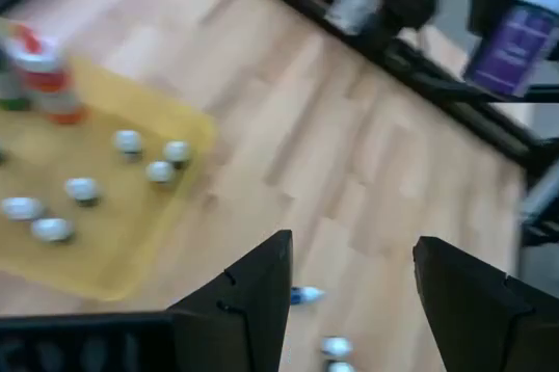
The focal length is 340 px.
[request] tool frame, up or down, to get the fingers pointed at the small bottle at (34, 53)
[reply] up
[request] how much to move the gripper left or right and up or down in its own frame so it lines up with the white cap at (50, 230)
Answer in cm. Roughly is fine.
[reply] left 24 centimeters / down 7 centimeters
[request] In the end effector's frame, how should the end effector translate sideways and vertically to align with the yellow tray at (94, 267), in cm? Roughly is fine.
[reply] left 23 centimeters / down 12 centimeters
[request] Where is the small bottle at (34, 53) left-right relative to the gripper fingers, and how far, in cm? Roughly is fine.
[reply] left 24 centimeters
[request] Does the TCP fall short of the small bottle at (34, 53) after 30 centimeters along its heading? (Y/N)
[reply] N
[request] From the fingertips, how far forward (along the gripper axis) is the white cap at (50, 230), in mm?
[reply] 148 millimeters
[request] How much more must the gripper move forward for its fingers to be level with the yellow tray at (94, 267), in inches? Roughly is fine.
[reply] 7 inches
